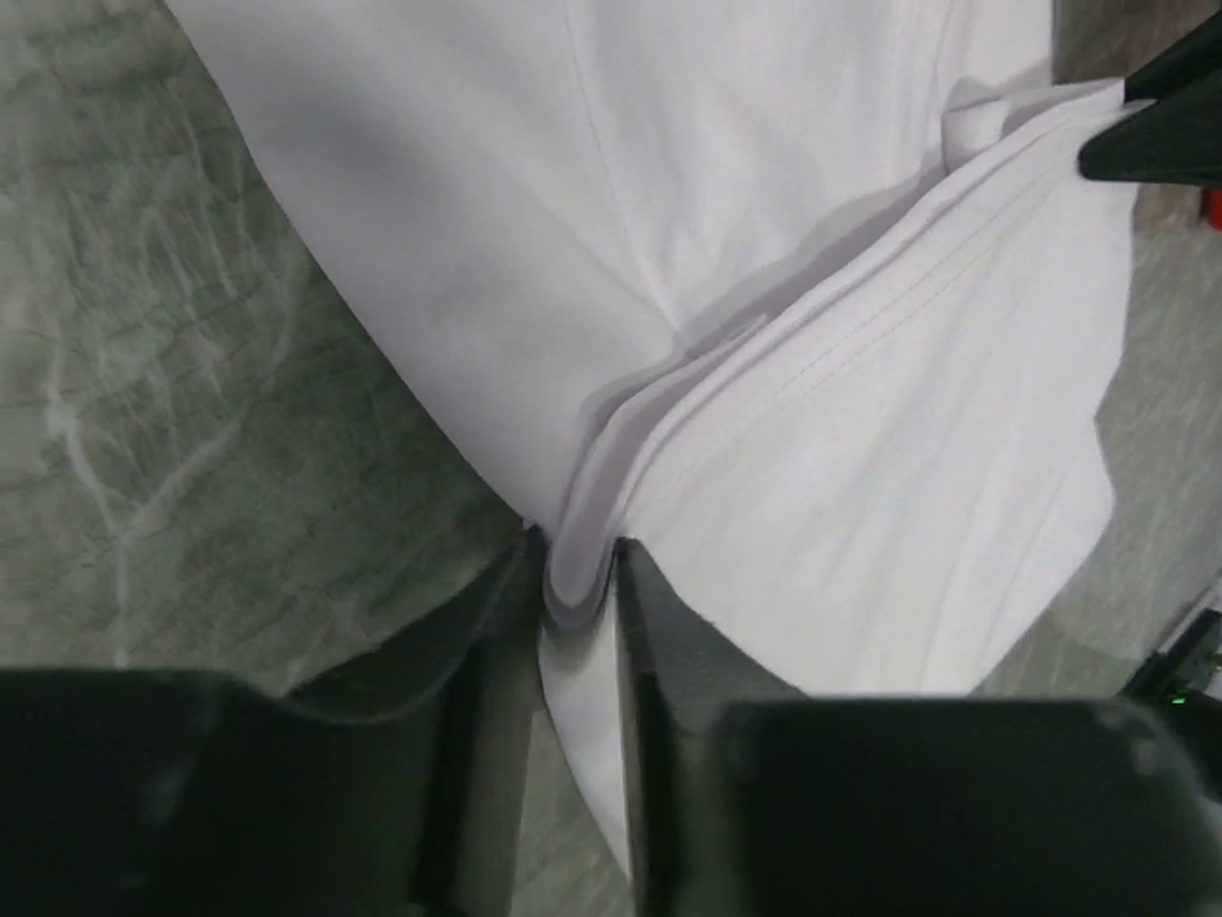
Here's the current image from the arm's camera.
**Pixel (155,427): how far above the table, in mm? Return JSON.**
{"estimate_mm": 0}

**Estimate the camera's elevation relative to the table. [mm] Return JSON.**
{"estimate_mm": 151}

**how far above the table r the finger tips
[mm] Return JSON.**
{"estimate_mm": 34}

